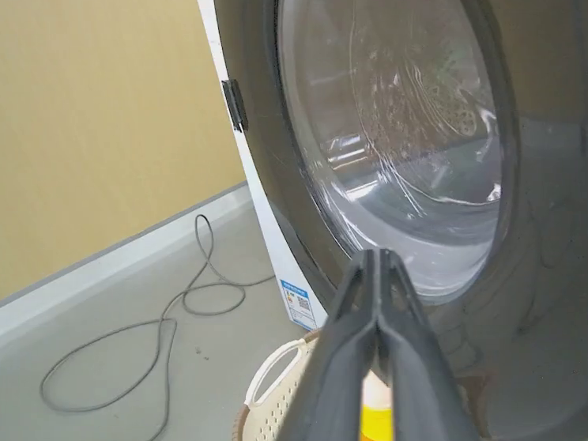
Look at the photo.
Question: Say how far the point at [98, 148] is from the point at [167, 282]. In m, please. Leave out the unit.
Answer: 0.357

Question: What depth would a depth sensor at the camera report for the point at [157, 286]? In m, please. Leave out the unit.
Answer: 1.051

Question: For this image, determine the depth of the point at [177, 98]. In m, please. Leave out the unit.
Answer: 1.106

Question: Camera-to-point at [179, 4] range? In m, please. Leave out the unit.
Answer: 1.041

